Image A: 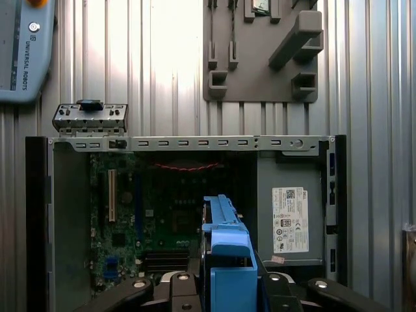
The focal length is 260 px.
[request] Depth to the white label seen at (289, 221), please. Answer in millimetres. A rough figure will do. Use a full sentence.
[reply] The distance between the camera and the white label seen at (289, 221) comes out to 305 mm.
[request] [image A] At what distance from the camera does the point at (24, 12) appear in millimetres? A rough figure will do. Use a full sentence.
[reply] Seen from the camera, the point at (24, 12) lies at a depth of 417 mm.
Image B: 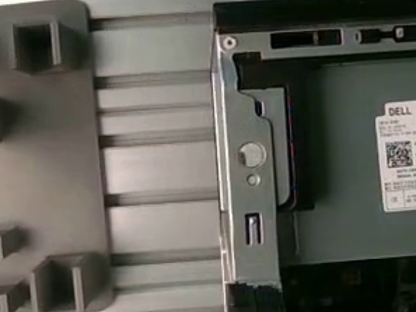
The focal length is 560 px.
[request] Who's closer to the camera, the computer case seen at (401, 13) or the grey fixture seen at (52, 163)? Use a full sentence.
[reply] Between the grey fixture seen at (52, 163) and the computer case seen at (401, 13), the nearer to the camera turns out to be the computer case.
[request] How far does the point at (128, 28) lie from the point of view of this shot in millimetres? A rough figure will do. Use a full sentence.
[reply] Judging by eye, the point at (128, 28) is 372 mm from the camera.
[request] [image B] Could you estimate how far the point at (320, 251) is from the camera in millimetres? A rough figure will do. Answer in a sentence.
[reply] The distance between the camera and the point at (320, 251) comes out to 220 mm.
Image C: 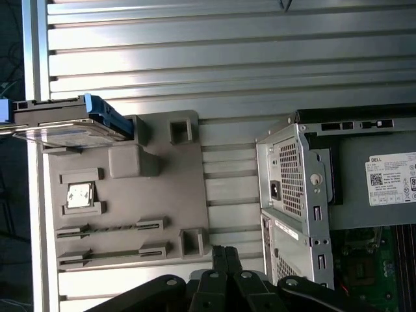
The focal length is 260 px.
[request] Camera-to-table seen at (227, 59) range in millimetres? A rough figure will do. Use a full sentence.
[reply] The estimated depth of the table seen at (227, 59) from the camera is 384 mm.
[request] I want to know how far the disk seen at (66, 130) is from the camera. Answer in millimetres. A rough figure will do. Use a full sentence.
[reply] The disk seen at (66, 130) lies at roughly 242 mm from the camera.
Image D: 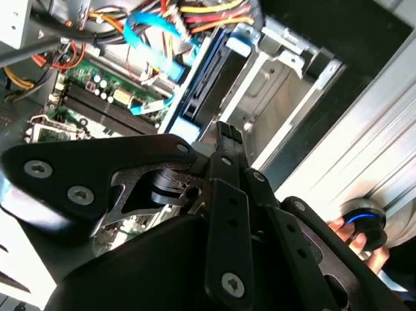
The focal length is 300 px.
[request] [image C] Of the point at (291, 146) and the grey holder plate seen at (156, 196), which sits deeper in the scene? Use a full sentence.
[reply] Of the pair the point at (291, 146) and the grey holder plate seen at (156, 196), the one farther out is the grey holder plate seen at (156, 196).
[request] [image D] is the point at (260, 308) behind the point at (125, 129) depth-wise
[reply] No
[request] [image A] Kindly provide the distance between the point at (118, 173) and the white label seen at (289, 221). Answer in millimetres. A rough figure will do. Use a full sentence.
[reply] A string stretched from the point at (118, 173) to the white label seen at (289, 221) would measure 285 mm.
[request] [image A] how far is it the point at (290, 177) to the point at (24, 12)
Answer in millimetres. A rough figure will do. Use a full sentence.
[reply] The estimated distance from the point at (24, 12) to the point at (290, 177) is 491 mm.
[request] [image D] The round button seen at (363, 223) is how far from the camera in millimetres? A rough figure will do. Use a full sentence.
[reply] Measured from the camera, the round button seen at (363, 223) is 417 mm away.
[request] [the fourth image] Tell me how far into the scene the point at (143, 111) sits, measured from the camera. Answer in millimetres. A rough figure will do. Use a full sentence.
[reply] The camera sees the point at (143, 111) at a depth of 333 mm.
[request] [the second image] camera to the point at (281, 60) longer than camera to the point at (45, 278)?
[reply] No
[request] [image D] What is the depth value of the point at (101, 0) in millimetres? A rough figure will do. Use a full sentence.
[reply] The camera sees the point at (101, 0) at a depth of 333 mm.
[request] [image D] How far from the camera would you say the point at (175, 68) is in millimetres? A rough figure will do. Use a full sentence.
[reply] Seen from the camera, the point at (175, 68) lies at a depth of 175 mm.
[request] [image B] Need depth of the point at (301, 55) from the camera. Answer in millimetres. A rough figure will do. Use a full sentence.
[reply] The point at (301, 55) appears at a camera distance of 205 mm.
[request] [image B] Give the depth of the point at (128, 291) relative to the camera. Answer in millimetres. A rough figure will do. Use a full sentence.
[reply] Measured from the camera, the point at (128, 291) is 382 mm away.
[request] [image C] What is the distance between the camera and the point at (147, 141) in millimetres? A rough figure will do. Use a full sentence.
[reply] The point at (147, 141) appears at a camera distance of 369 mm.
